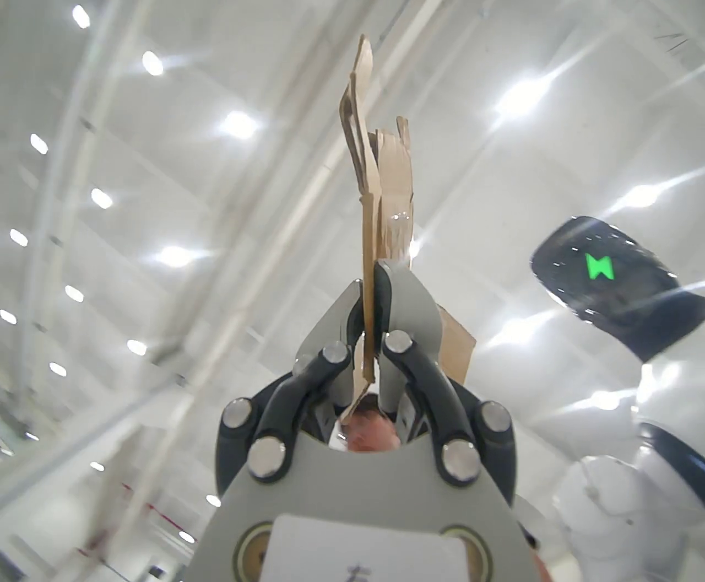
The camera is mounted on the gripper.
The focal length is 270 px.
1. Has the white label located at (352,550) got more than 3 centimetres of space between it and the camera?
yes
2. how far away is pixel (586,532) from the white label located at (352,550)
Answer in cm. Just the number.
42.6
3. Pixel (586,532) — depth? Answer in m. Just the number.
0.277
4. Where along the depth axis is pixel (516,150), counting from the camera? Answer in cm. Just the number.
363.7
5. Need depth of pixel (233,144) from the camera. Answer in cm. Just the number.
377.4
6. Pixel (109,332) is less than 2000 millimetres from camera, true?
no
